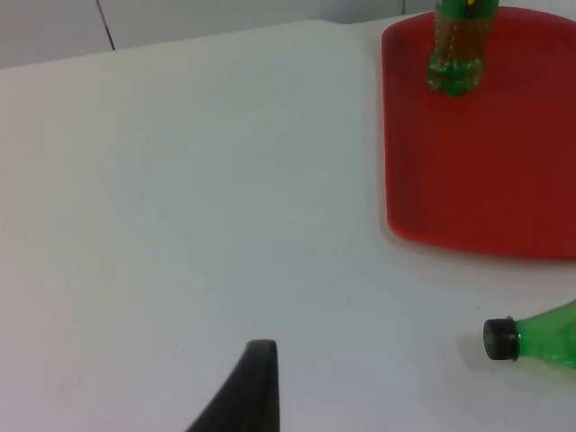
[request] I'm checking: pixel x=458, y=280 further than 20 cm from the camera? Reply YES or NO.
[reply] YES
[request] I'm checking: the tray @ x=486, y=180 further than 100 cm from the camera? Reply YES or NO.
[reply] NO
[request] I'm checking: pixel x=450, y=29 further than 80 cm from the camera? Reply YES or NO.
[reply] NO
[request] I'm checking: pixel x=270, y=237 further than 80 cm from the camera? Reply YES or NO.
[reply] NO
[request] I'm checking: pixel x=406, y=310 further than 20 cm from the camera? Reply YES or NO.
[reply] YES
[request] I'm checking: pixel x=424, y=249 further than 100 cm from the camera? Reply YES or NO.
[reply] NO
